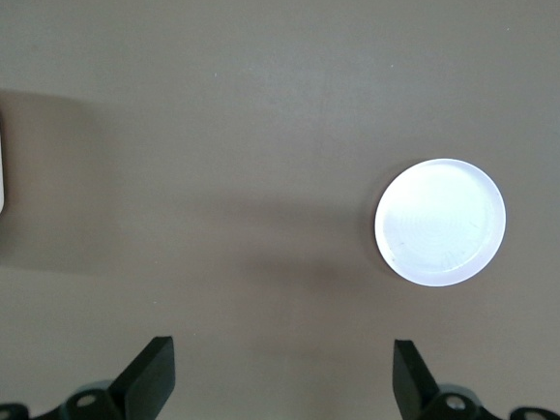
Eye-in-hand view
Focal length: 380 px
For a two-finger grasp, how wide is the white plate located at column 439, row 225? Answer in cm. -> 19 cm
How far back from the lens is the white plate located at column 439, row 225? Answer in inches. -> 21 in
